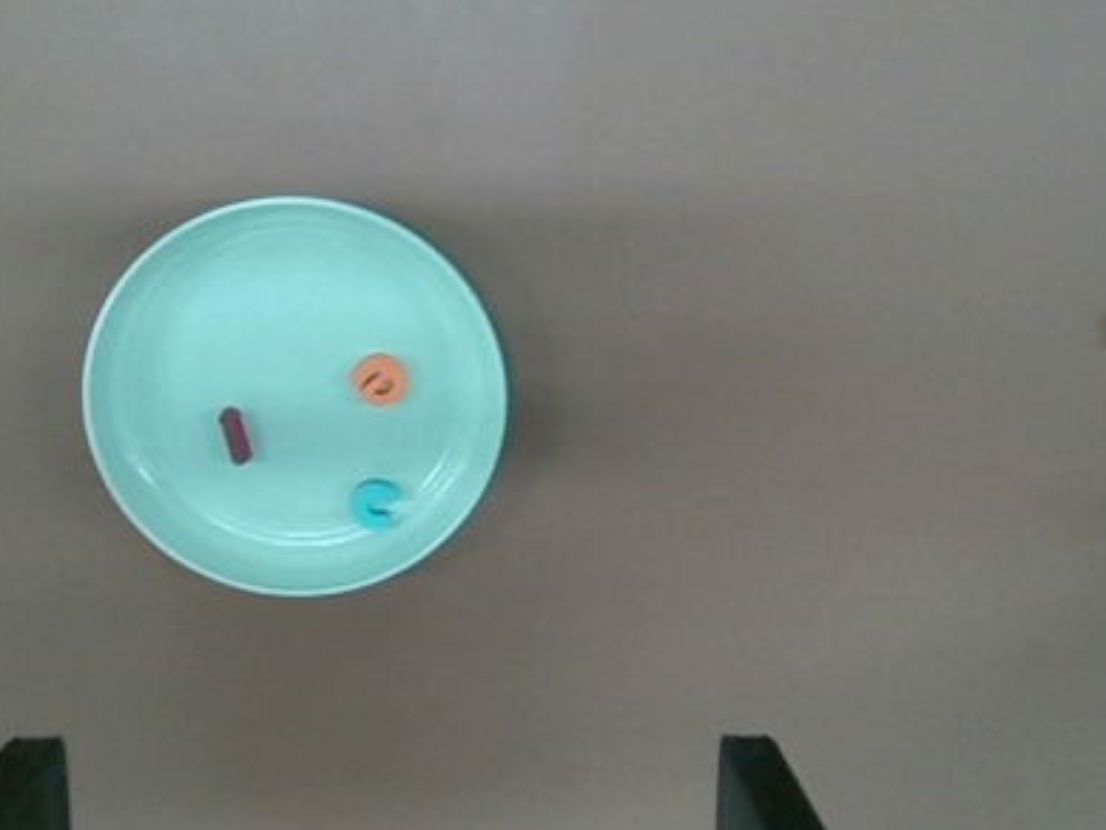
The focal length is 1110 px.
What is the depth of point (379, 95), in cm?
51.0
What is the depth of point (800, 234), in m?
0.54
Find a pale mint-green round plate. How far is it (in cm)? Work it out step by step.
Location: (251, 311)
Edge pixels: (86, 378), (505, 416)
Apparent size = √((505 − 86)² + (416 − 378)²) = 421 px
Physical size ≈ 19.8 cm
Distance from the camera = focal length × physical size ÷ apparent size = 1110 × 19.8 ÷ 421 = 52.2 cm
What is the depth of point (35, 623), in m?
0.57
